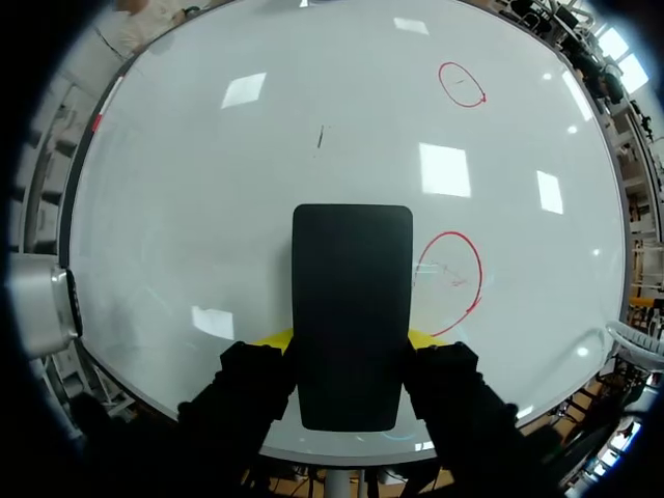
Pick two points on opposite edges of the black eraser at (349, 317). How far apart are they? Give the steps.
True span ≈ 4.7 cm
Edges: (292, 316), (409, 319)
Apparent span = sqrt((409 - 292)^2 + (319 - 316)^2) = 117 px
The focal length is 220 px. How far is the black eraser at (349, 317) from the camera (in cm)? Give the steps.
Distance = focal length * true span / apparent span = 220 * 4.7 / 117 = 8.8 cm
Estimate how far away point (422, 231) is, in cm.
11.9
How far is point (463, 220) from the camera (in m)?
0.119
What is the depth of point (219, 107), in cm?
12.4
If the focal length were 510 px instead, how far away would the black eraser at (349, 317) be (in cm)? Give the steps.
Distance = focal length * true span / apparent span = 510 * 4.7 / 117 = 20.5 cm
